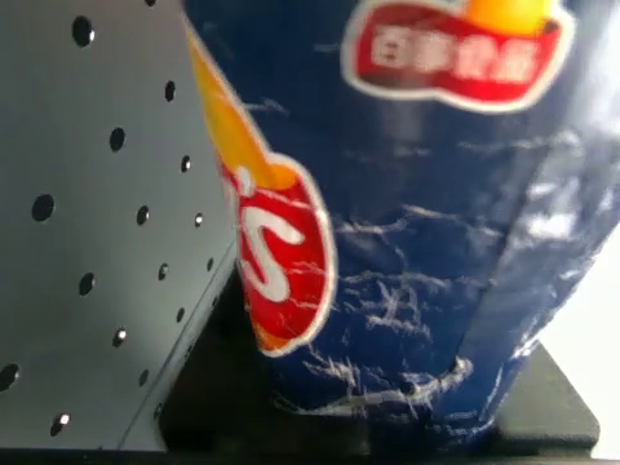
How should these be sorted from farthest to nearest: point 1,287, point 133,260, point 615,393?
point 615,393
point 133,260
point 1,287

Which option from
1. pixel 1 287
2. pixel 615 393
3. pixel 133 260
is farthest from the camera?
pixel 615 393

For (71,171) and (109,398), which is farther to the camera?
(109,398)

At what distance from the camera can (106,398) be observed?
0.111 m

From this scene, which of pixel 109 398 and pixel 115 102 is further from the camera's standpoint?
pixel 109 398

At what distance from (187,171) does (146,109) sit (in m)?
0.027

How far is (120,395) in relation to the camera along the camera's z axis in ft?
0.387

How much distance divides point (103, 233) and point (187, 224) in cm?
3.7

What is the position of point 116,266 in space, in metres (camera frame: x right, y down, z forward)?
(-0.046, 0.008, 0.101)

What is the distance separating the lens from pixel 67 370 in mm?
94

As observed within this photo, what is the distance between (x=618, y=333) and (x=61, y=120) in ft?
0.947

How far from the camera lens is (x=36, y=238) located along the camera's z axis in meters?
0.076

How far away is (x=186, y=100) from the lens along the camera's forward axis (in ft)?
0.370

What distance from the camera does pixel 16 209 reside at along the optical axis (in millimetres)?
71

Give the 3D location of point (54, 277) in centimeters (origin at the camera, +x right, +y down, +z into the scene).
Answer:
(-5.0, 0.9, 8.3)

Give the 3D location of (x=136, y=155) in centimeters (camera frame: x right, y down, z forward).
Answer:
(-4.0, -1.8, 9.8)

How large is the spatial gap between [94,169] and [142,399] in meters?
0.078

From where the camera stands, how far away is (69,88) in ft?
0.245

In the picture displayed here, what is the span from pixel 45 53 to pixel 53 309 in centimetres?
4.8

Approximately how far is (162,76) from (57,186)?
3.8 centimetres

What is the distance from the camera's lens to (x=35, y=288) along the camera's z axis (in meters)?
0.079

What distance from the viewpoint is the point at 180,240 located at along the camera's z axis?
12.8cm
